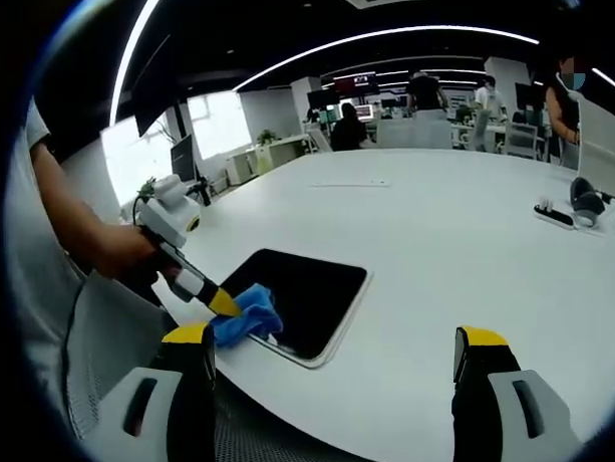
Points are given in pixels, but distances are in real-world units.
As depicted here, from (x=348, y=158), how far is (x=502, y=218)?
77.7 centimetres

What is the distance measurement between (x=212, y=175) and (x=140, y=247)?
4848 mm

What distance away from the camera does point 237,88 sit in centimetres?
427.6

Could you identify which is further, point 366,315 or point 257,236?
point 257,236

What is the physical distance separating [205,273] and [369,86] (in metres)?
3.298

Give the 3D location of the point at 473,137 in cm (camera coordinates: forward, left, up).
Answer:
(136.9, -151.4, 88.9)

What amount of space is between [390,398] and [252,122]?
18.971 feet

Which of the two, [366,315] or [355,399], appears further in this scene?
[366,315]

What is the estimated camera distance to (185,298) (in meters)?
0.219

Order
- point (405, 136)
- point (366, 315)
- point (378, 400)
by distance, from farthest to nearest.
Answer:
point (405, 136)
point (366, 315)
point (378, 400)

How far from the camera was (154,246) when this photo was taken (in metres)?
0.201

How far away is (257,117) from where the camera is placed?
491.4cm

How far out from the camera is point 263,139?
4245 mm

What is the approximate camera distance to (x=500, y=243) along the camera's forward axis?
248 millimetres

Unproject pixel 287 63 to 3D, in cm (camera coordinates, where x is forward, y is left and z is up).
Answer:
(380.6, 54.1, 391.3)

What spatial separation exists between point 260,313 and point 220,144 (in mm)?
5119

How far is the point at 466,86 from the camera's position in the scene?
3223 mm

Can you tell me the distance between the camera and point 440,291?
222mm

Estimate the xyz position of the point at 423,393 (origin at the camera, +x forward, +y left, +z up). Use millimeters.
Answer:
(128, -103, -148)

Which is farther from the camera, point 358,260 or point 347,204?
point 347,204

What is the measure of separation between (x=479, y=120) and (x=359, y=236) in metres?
2.021

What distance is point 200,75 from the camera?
3.061 metres

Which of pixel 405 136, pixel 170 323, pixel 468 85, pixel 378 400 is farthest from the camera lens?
pixel 468 85
